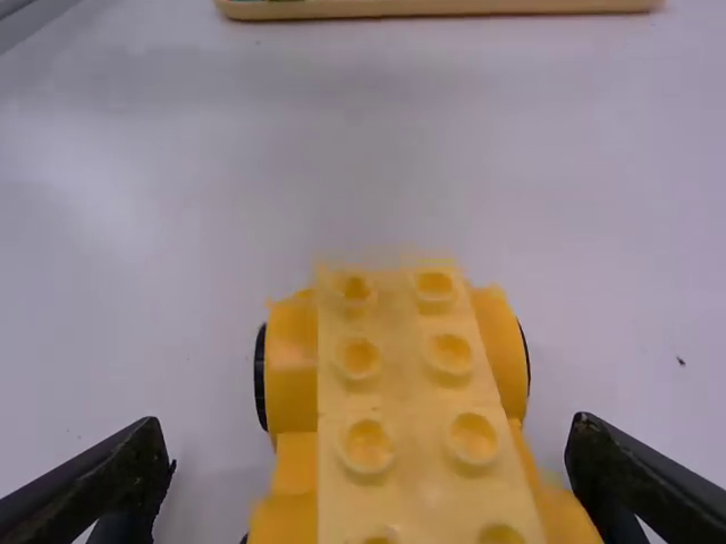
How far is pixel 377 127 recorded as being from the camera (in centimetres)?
22.7

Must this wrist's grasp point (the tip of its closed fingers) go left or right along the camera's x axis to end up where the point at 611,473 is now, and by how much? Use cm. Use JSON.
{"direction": "right", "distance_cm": 4.2}

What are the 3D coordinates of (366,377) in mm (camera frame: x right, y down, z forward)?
(0, 18, 78)

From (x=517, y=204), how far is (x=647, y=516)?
5.19 inches

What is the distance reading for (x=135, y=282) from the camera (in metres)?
0.152

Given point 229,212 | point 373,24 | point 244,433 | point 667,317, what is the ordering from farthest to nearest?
point 373,24 → point 229,212 → point 667,317 → point 244,433

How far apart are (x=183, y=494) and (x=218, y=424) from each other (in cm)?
1.8

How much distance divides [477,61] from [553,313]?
0.699 ft

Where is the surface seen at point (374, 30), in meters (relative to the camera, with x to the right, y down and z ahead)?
(0.008, -0.187, 0.335)

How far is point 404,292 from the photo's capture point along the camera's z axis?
0.306ft

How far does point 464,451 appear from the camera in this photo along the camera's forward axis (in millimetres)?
68

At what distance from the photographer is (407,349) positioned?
84 mm

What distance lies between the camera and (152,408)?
0.119 meters

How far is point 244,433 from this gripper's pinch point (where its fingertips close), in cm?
3.7

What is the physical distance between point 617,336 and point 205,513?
123 millimetres

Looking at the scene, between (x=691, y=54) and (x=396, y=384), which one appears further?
(x=691, y=54)

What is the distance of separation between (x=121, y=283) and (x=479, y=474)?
13.5cm

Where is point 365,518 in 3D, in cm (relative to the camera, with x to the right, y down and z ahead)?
(0.0, 3.3, 6.1)

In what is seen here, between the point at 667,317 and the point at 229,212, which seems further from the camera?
the point at 229,212

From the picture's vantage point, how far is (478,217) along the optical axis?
0.175m

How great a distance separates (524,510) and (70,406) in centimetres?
11.7

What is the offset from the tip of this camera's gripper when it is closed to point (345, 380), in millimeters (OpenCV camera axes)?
(-4, -17, -17)

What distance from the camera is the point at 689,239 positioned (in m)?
0.164

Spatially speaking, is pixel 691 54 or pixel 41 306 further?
pixel 691 54

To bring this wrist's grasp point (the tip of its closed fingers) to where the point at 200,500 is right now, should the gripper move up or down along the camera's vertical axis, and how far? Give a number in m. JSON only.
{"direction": "down", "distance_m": 0.017}

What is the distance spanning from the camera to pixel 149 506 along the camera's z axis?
0.290ft

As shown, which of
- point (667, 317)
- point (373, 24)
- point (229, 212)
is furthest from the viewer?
point (373, 24)
